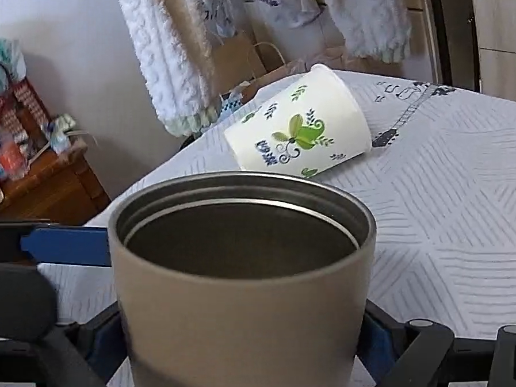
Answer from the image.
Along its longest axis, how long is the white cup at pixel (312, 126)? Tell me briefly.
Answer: 3.1 inches end to end.
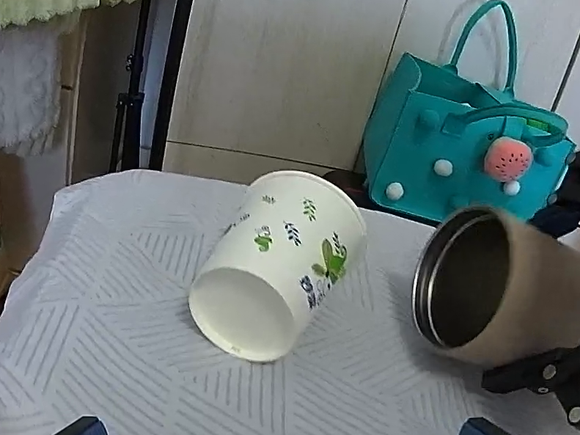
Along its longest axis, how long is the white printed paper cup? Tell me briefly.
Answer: 3.8 inches end to end.
